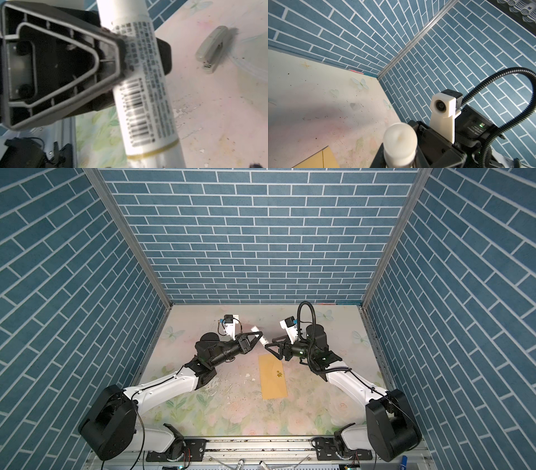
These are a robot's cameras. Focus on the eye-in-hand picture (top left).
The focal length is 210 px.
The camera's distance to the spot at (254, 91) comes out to 33.9 cm.
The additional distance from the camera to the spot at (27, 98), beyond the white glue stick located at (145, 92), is 3.7 cm.
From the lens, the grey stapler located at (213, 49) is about 41.9 cm away.
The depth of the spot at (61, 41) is 13.8 cm.
